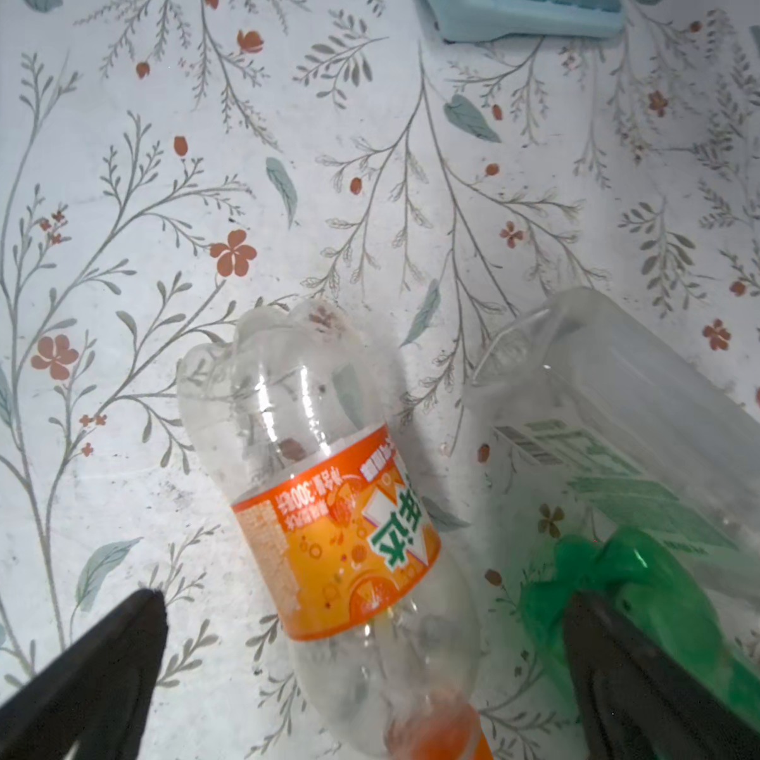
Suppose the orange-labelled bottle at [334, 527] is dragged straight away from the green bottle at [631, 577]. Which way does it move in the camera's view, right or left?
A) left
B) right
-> A
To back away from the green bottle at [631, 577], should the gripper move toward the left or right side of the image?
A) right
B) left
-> B
